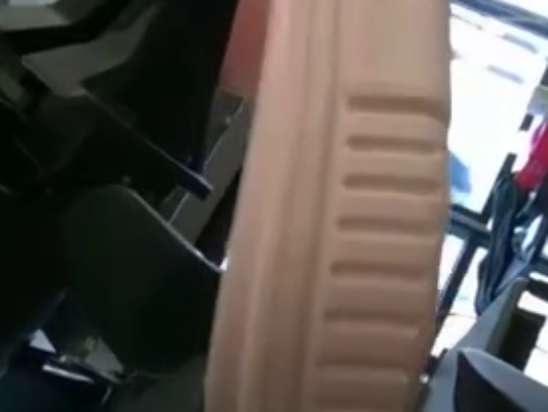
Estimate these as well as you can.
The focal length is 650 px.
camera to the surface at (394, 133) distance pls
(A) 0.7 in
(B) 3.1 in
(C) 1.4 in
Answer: B
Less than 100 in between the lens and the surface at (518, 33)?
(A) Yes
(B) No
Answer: B
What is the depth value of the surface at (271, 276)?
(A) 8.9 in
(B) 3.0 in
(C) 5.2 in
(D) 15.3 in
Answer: B
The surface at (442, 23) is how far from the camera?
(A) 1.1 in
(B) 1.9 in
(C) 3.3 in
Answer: C
